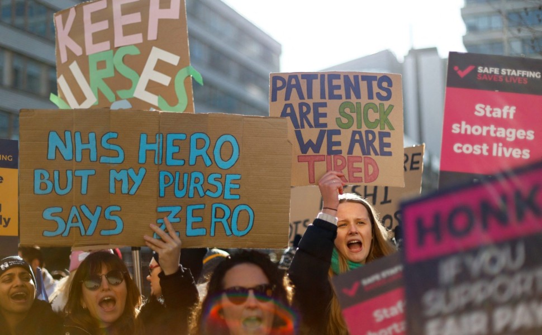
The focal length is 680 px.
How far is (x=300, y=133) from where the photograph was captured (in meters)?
3.81

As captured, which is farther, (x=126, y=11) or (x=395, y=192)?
(x=395, y=192)

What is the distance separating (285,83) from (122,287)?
1442mm

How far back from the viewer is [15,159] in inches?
156

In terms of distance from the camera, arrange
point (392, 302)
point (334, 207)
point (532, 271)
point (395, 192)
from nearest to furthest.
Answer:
point (532, 271), point (392, 302), point (334, 207), point (395, 192)

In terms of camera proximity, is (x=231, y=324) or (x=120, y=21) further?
(x=120, y=21)

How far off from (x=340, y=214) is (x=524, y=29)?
5545 millimetres

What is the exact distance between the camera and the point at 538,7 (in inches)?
276

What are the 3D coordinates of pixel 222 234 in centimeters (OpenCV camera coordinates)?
(-23, 32, 322)

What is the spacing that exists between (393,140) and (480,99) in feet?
1.69

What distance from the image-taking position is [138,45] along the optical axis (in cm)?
422

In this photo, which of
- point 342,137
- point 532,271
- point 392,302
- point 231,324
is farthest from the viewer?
point 342,137

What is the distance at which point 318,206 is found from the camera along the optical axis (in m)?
5.39

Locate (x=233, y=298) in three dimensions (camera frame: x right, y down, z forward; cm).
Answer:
(-14, 50, 257)

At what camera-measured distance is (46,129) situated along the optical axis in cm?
322

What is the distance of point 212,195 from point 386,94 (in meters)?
1.28

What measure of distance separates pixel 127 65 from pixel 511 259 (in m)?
3.16

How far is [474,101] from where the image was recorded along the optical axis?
143 inches

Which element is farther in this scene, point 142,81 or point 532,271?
point 142,81

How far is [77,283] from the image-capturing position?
3.42 meters

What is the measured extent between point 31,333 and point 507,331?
2629mm

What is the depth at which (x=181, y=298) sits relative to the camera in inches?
116

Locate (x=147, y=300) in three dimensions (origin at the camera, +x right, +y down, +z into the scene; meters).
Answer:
(-0.61, 0.66, 3.37)
